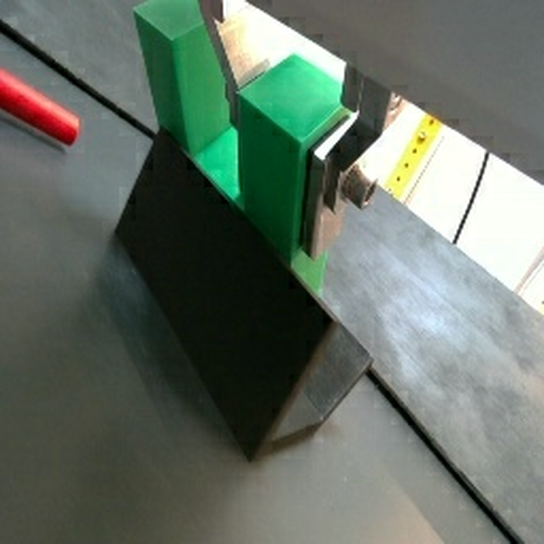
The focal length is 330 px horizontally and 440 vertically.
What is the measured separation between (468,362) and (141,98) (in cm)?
46.1

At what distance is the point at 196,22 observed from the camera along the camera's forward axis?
5.59 inches

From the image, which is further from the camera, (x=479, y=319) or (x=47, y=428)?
(x=479, y=319)

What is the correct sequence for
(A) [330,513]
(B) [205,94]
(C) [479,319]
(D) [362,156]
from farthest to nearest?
(C) [479,319], (B) [205,94], (A) [330,513], (D) [362,156]

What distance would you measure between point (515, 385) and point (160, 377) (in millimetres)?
347

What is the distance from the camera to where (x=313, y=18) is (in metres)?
0.075

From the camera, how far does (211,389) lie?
0.427 ft

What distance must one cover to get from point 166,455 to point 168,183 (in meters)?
0.097

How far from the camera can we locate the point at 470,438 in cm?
29.0

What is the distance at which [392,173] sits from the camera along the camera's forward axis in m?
0.525

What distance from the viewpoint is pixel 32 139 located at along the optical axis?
0.190 m

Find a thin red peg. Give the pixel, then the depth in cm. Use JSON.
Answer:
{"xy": [30, 103], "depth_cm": 18.5}

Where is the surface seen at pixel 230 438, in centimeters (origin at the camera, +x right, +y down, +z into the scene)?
(-1.3, 4.4, 11.9)

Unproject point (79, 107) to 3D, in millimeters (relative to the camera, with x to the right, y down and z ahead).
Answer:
(-180, -122, 320)

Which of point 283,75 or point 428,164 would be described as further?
point 428,164

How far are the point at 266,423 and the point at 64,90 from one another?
342 millimetres

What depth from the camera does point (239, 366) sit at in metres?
0.125

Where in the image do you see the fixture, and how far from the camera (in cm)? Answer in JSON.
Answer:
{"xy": [213, 319], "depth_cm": 13.4}

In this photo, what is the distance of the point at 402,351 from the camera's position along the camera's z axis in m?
0.334
